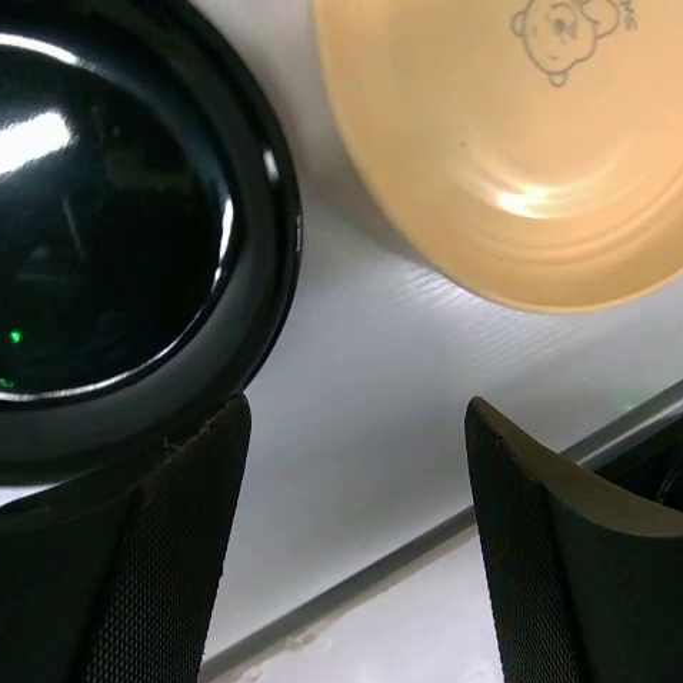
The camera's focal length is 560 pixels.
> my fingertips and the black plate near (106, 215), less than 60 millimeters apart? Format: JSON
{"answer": false}
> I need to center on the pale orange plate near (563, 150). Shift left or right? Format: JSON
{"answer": "right"}
